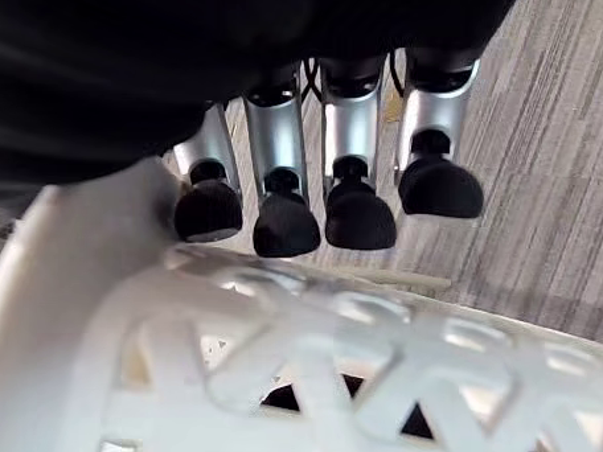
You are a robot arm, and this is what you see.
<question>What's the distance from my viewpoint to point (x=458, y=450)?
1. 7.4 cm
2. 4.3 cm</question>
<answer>1.</answer>
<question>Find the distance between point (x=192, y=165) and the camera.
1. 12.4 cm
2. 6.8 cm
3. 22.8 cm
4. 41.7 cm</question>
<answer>1.</answer>
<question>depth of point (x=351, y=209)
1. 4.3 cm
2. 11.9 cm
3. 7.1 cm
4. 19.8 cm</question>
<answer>2.</answer>
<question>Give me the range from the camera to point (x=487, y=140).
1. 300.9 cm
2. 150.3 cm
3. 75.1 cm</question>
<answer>3.</answer>
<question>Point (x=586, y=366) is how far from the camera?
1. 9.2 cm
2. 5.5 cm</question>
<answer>1.</answer>
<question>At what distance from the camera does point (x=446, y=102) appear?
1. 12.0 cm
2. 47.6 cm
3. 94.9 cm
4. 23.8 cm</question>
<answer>1.</answer>
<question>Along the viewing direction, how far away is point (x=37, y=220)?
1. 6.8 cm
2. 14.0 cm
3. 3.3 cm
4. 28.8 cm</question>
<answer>1.</answer>
